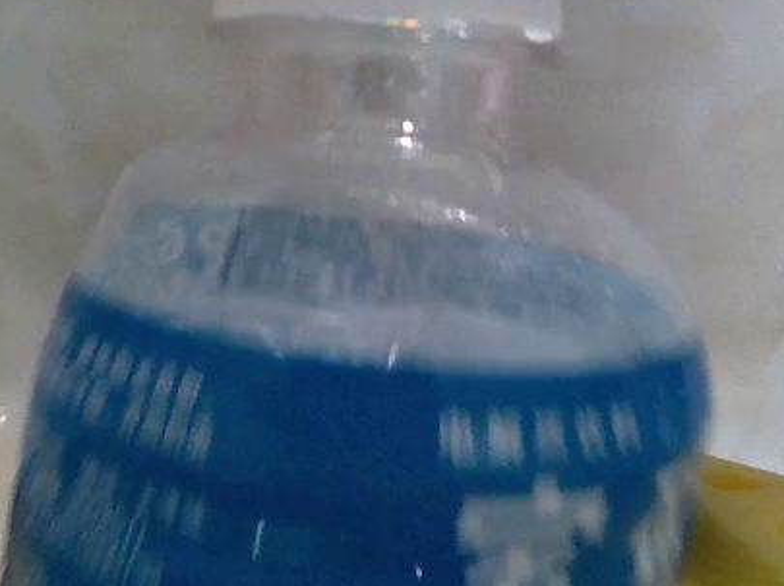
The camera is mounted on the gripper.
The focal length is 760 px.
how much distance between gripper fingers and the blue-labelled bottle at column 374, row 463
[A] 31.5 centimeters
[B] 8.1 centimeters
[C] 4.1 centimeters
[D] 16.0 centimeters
C
